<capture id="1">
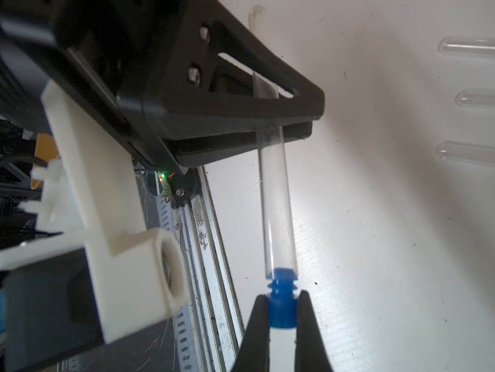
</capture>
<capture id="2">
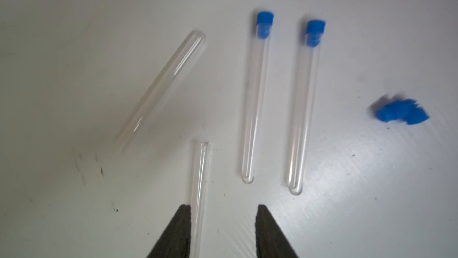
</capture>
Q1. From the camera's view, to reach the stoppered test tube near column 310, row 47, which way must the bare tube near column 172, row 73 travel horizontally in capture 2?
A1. Right.

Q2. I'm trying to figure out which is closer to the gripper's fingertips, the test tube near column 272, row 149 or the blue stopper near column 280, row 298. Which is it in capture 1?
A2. The blue stopper.

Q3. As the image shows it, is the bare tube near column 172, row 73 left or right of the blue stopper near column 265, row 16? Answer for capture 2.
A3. Left.

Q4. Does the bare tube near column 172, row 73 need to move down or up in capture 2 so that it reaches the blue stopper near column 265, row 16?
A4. Up.

